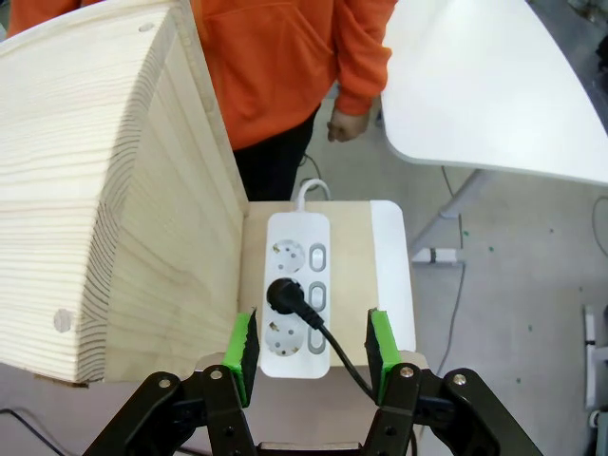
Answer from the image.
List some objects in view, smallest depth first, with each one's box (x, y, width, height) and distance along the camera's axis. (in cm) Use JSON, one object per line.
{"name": "wooden box", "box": [0, 0, 378, 383], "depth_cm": 13.3}
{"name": "black power plug", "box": [266, 277, 58, 53], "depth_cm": 30.7}
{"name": "white power strip", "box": [260, 212, 71, 166], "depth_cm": 37.1}
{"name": "white table", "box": [382, 0, 226, 256], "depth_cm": 60.6}

